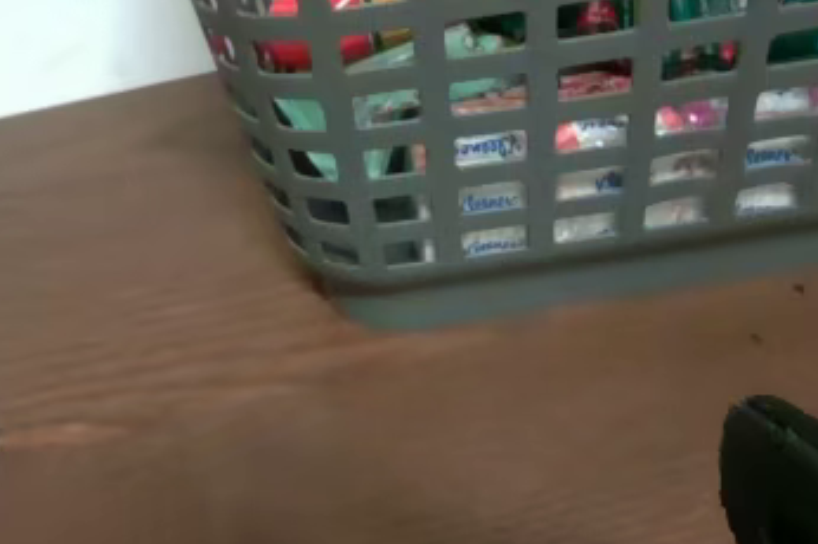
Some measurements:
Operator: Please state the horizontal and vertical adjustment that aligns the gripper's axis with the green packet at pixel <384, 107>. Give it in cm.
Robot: Go 1.0 cm to the right and 3.0 cm down.
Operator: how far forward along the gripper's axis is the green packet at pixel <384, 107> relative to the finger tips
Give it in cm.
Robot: About 17.8 cm, forward only.
